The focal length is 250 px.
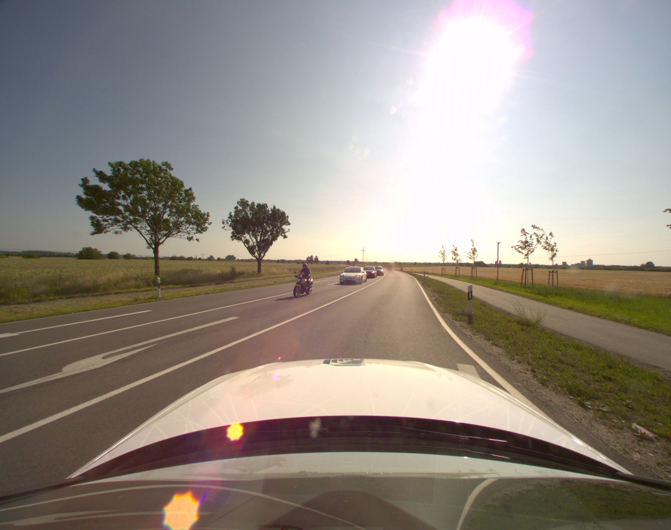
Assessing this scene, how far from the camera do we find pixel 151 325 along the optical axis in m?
6.21

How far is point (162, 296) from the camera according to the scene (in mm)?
12653

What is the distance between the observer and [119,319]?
7.10 m

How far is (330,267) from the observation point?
69807mm

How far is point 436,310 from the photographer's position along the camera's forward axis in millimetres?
8706

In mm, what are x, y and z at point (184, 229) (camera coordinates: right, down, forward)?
(-12723, -2741, 20586)

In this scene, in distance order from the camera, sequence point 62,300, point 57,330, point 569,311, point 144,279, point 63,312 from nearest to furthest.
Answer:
point 57,330 < point 63,312 < point 569,311 < point 62,300 < point 144,279

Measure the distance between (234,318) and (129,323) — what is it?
8.49 feet

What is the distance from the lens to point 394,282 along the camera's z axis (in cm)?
2274

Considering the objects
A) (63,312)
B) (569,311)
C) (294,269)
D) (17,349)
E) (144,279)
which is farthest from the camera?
(294,269)

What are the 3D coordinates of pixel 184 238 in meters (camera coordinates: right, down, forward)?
(-13.83, -2.21, 22.23)

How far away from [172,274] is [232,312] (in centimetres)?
2153

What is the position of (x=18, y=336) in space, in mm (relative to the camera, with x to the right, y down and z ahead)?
(-6956, 1562, 5432)

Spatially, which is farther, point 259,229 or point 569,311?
point 259,229

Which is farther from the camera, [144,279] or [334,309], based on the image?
[144,279]

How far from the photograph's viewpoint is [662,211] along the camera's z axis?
8.35 meters

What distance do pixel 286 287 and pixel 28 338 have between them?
1327 cm

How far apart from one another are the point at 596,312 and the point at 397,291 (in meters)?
8.42

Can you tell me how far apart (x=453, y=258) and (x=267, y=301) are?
136 ft

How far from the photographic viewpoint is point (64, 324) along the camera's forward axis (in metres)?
6.58

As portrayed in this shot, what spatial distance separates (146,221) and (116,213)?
68.2 inches

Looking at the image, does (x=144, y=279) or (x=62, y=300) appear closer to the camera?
(x=62, y=300)

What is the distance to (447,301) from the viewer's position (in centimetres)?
1059
